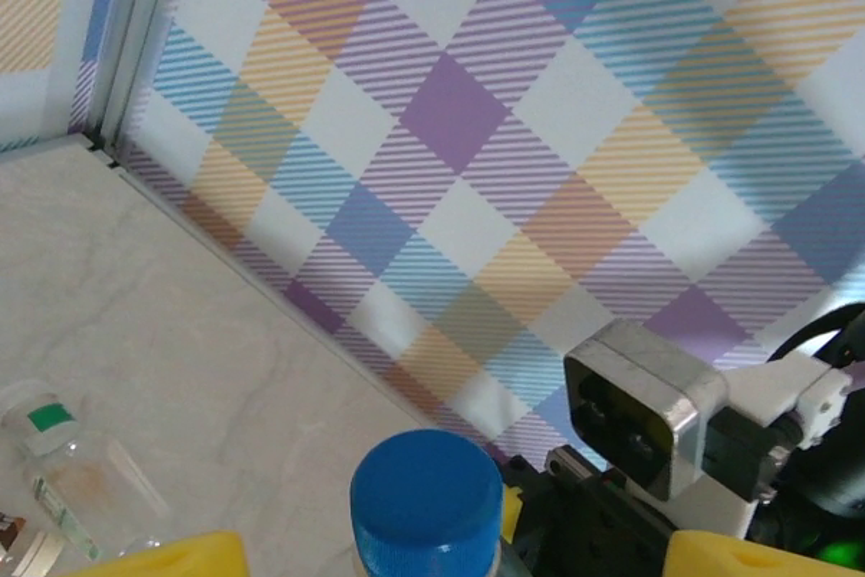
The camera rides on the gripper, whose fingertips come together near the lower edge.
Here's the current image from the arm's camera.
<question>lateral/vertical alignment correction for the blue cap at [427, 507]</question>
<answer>The move is 5 mm left and 8 mm up.</answer>
